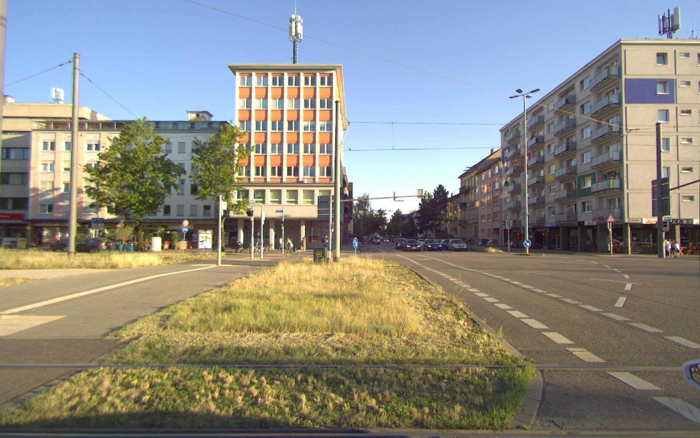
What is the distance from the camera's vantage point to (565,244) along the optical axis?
1860 inches

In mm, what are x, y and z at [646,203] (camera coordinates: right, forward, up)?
(29622, 36119, 1717)

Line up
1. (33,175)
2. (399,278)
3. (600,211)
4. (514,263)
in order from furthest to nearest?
(33,175), (600,211), (514,263), (399,278)

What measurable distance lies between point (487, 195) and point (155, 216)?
59912mm

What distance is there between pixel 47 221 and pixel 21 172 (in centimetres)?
1402

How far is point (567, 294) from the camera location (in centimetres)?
832

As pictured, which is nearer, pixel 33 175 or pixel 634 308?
pixel 634 308

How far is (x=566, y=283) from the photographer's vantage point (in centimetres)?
1005

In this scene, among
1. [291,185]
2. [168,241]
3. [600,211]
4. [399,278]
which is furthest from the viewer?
[168,241]

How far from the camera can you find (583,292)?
8.50 metres

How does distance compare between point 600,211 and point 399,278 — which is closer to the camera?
point 399,278

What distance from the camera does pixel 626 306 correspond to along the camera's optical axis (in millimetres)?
7123

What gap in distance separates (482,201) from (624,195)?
3957cm

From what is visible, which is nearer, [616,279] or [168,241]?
[616,279]

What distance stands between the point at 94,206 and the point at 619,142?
6691 cm

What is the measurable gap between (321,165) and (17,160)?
51474mm

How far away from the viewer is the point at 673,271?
1338 cm

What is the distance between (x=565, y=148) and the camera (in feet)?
145

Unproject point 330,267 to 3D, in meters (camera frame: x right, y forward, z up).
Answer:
(-0.84, 13.36, -1.64)

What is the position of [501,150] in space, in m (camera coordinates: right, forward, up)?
(27.29, 65.68, 12.42)

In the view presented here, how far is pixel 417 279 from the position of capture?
33.4 feet

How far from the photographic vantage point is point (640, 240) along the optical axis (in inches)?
1701

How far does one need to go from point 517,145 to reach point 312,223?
36.0 m
